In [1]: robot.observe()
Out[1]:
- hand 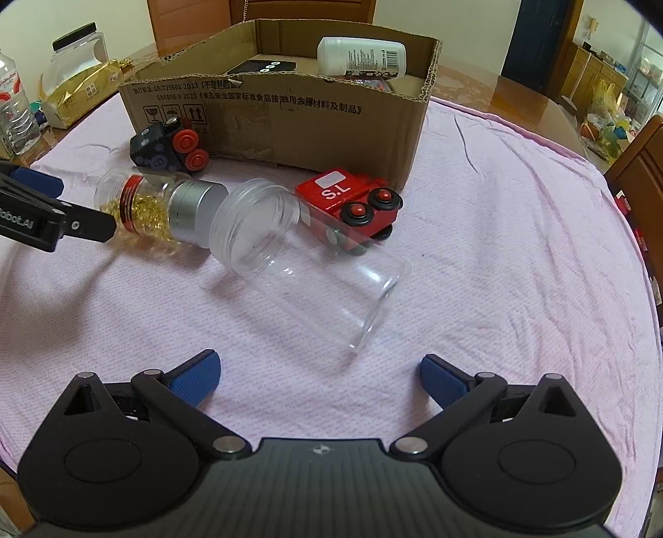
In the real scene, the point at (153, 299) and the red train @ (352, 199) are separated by 13 centimetres, point to point.
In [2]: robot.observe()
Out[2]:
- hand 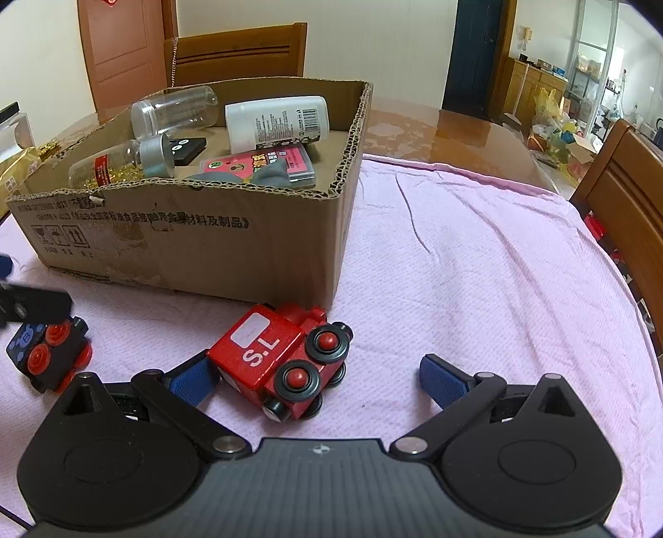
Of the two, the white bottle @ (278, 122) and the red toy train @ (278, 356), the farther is the white bottle.
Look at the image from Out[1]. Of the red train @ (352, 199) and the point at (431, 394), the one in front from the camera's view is the point at (431, 394).
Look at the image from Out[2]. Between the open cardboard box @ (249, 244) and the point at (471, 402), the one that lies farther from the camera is the open cardboard box @ (249, 244).
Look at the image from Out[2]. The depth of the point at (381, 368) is 15 centimetres.
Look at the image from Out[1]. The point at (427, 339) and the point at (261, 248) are 10 centimetres apart.
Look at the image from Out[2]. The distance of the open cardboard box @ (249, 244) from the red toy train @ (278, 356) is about 5 centimetres.
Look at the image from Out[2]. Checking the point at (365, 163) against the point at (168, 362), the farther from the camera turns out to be the point at (365, 163).
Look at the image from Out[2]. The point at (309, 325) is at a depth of 14 centimetres.
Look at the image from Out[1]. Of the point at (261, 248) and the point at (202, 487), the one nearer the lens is the point at (202, 487).
